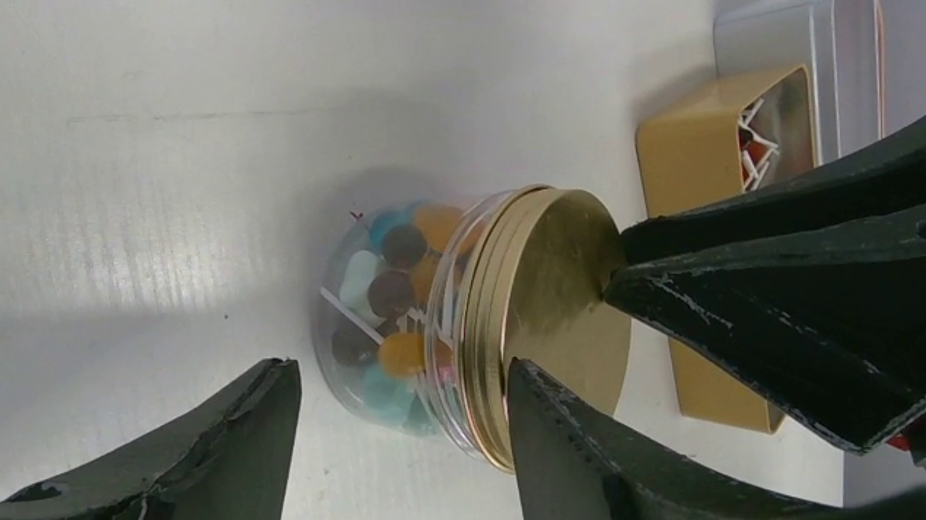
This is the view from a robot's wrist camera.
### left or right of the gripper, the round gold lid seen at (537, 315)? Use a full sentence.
The lateral correction needed for the round gold lid seen at (537, 315) is to the right.

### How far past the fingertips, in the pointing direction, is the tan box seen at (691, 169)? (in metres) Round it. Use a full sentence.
The axial distance from the jaws to the tan box seen at (691, 169) is 0.17 metres.

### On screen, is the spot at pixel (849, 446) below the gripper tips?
Yep.

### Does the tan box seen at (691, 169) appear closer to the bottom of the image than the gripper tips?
Nope.

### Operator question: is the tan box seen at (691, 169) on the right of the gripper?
yep

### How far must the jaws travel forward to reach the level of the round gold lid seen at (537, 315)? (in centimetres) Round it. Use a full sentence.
Moving straight along its axis, the tool tip reaches the level of the round gold lid seen at (537, 315) after 2 centimetres.

